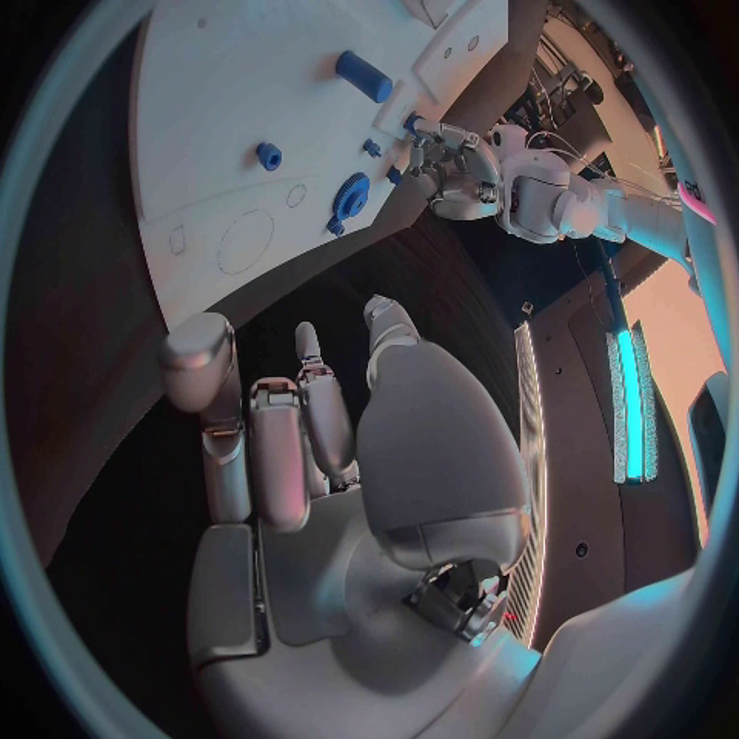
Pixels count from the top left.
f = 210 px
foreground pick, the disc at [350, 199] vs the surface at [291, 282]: disc at [350, 199]
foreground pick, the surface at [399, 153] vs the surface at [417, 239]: surface at [399, 153]
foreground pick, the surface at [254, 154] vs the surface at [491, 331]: surface at [254, 154]
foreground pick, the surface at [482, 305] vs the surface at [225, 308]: surface at [225, 308]
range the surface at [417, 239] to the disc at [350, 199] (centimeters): 154.7
